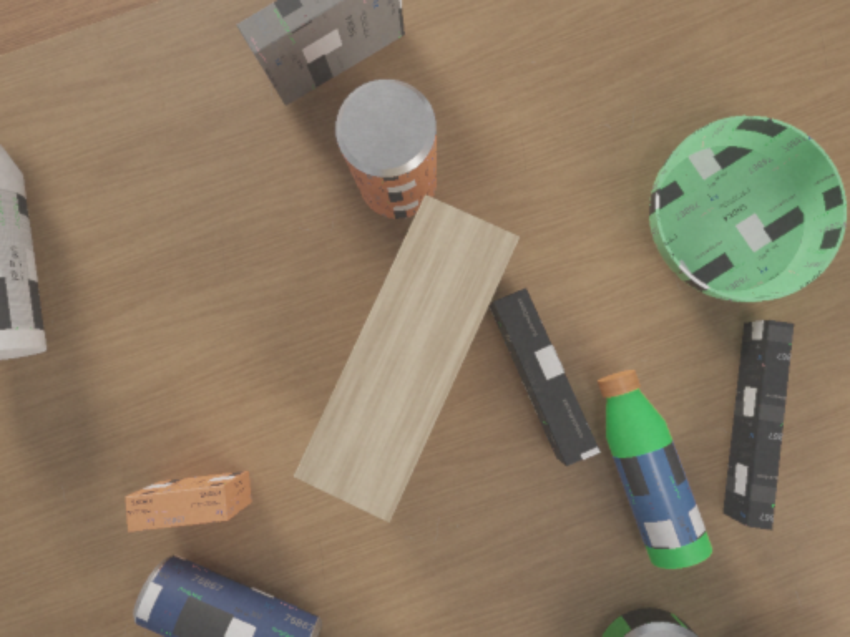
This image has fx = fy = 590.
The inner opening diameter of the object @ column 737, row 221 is 14.2 centimeters.
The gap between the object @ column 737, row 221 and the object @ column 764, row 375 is 1.5 centimeters.
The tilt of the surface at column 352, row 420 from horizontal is 0 degrees.
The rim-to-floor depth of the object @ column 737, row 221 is 3.4 centimeters.
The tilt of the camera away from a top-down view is 4 degrees.
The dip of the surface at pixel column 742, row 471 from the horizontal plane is 90 degrees.
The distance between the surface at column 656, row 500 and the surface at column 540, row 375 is 12.4 centimeters.
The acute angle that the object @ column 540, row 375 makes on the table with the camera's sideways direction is 67 degrees.
